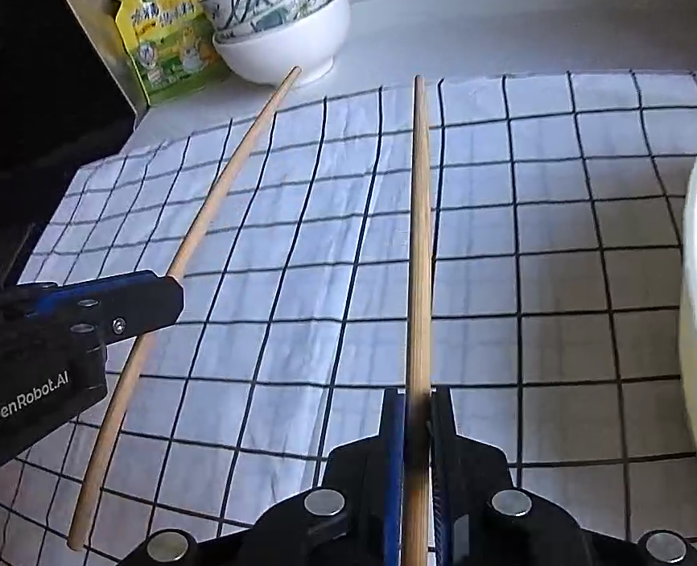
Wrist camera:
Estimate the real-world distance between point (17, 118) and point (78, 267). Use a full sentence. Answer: The estimated distance from point (78, 267) to point (17, 118) is 36.2 cm.
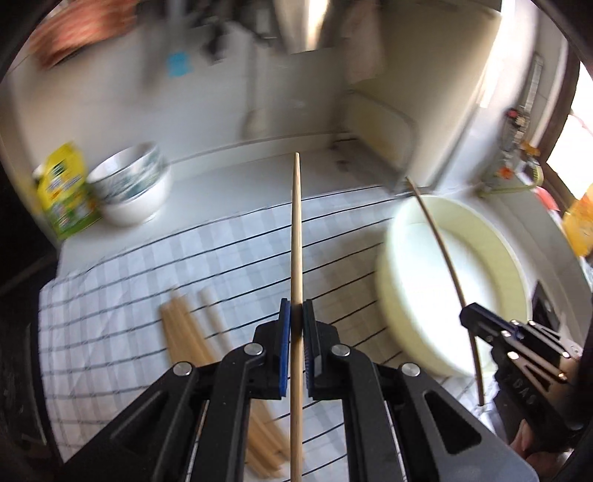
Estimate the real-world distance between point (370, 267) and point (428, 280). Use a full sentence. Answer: The estimated distance from point (428, 280) to point (370, 267) is 9.1 cm.
